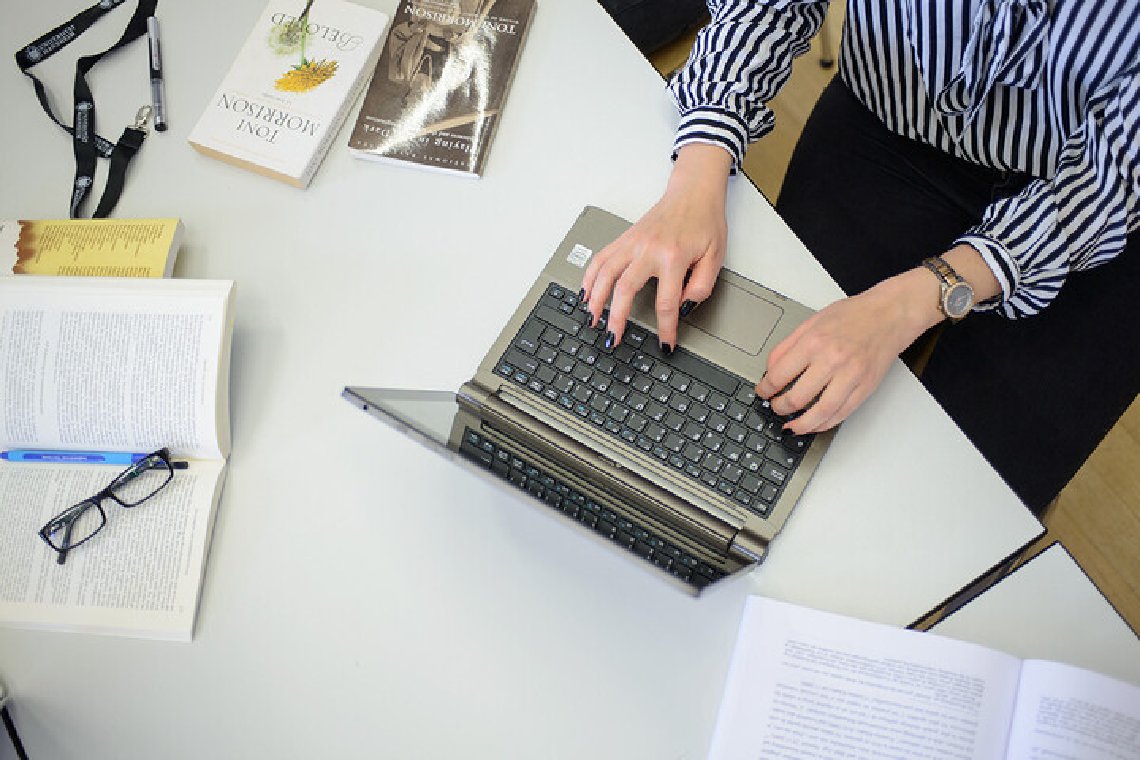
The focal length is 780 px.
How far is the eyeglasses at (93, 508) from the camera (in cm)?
77.1
